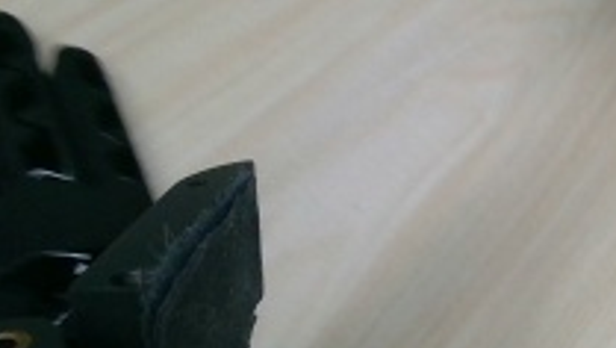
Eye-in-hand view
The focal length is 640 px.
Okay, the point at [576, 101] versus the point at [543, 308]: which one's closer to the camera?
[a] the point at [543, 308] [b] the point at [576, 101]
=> [a] the point at [543, 308]
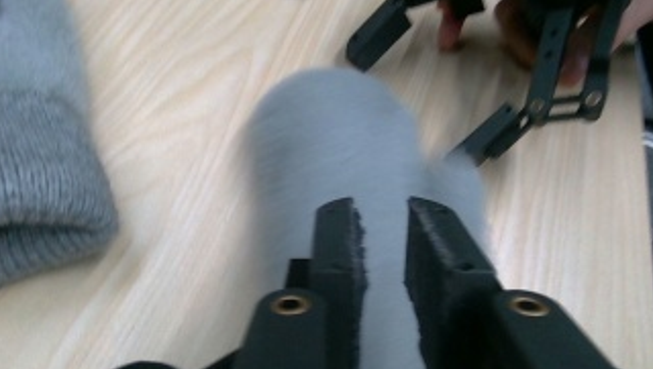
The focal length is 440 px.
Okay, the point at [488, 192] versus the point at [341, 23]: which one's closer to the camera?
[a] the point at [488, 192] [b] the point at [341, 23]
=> [a] the point at [488, 192]
